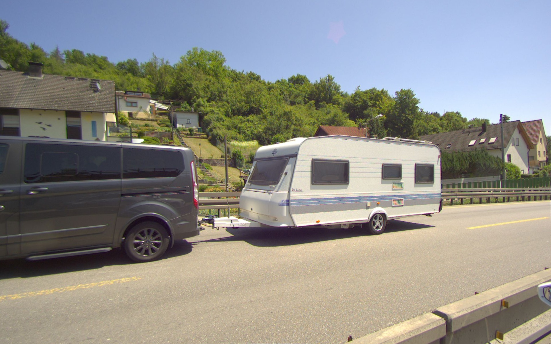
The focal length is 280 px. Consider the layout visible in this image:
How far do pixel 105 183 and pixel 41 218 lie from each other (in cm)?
92

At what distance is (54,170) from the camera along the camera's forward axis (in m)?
4.18

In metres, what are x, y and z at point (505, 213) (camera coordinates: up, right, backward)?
(-1.54, 9.35, -11.60)

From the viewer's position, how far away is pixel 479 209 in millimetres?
12905

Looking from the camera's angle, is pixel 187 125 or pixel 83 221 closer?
pixel 83 221

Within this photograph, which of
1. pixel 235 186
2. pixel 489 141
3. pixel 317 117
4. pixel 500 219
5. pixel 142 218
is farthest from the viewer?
pixel 317 117

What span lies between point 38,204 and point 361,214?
251 inches

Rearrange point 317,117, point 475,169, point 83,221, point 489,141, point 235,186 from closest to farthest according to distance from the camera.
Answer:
point 83,221
point 235,186
point 475,169
point 489,141
point 317,117

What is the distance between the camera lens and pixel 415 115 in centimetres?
7953

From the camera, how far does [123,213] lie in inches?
180

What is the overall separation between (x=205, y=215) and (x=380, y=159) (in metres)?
4.73

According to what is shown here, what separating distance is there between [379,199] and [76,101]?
31.8 metres

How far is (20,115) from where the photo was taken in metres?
26.2

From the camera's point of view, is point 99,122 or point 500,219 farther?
point 99,122

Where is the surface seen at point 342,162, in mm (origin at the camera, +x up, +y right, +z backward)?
(269, 1583, -6901)

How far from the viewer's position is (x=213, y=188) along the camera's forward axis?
5329 mm

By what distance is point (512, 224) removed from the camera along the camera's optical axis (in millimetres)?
8804

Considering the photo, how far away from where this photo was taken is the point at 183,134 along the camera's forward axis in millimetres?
51261

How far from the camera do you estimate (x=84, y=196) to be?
4.34m

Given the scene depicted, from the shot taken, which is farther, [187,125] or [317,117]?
[317,117]

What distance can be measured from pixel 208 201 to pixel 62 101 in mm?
30930

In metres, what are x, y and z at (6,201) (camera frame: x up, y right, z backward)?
(-0.37, -3.74, -3.90)

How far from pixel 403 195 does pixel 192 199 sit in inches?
229
